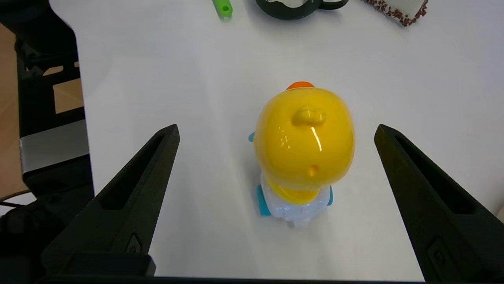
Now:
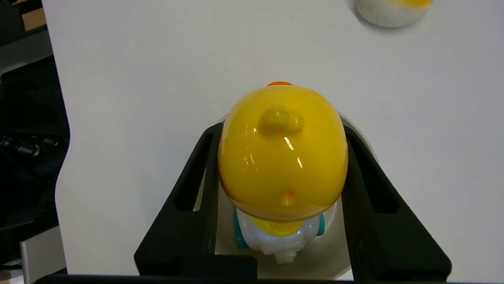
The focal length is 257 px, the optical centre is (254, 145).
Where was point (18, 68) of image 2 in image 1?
[55, 163]
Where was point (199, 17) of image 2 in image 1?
hidden
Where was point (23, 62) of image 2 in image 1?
[61, 157]
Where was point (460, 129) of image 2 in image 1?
out of view
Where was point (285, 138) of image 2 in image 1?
moved
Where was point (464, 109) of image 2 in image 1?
out of view
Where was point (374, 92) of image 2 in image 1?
out of view
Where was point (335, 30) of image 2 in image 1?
hidden
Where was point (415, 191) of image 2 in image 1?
out of view
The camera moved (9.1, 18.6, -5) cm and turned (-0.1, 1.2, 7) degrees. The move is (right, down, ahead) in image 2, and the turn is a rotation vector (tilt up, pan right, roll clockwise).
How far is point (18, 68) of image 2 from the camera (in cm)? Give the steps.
In image 1: (55, 163)
Lens distortion: small
Without the rotation = (55, 163) rotated by (0.1, -1.2, -7) degrees = (50, 188)
Disparity in y = 188 - 68 = 120 px
Pixels from centre = 188 - 145 = 43 px
Depth = (focal length × move down - pixels from centre × move ahead) / disparity = (257 × 18.6 - 43 × (-5)) / 120 = (4780.2 - (-215)) / 120 = 4995.2 / 120 = 41.6 cm
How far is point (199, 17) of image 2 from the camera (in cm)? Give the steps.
In image 1: hidden, so can't triangulate
Estimated depth ≈ 28.2 cm
